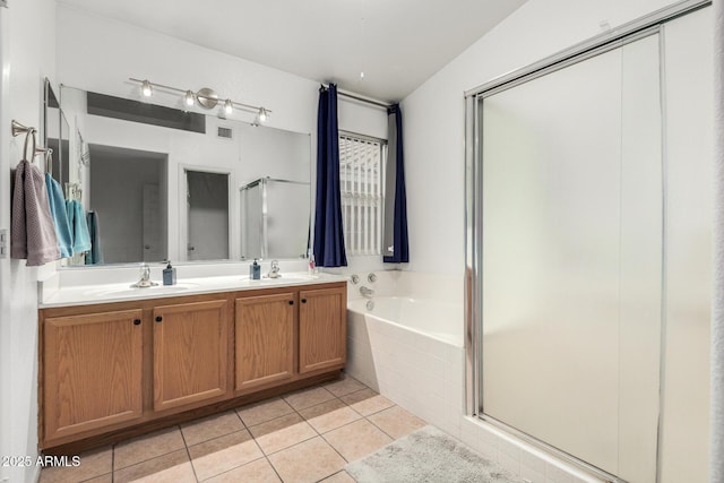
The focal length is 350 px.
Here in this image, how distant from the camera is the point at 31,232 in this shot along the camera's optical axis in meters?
1.25

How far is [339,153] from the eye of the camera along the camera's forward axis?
3262mm

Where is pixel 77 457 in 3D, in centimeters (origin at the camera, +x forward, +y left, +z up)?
(178, 146, -111)

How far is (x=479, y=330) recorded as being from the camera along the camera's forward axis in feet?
6.08

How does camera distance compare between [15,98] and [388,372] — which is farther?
[388,372]

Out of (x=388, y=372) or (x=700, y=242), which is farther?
(x=388, y=372)

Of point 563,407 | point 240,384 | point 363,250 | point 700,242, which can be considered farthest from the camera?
point 363,250

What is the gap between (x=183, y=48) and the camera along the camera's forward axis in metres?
2.52

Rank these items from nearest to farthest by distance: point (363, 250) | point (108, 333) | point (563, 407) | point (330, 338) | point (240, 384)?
point (563, 407) → point (108, 333) → point (240, 384) → point (330, 338) → point (363, 250)

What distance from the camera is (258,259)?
285 cm

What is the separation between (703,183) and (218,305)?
2354mm

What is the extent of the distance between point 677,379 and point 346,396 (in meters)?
1.86

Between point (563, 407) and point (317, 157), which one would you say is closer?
point (563, 407)

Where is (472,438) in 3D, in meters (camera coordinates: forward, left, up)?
(1.86, -0.59, -1.05)

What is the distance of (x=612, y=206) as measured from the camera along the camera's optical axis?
1.41 m

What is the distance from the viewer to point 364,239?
346 cm

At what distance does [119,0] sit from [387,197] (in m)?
2.47

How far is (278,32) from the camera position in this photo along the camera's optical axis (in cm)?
252

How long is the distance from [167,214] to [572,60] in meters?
2.54

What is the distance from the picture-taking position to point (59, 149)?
2.00 meters

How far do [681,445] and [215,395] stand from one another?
2.24 metres

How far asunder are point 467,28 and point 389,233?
184 centimetres

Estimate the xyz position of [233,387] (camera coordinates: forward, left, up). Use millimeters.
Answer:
(2207, 817, -929)
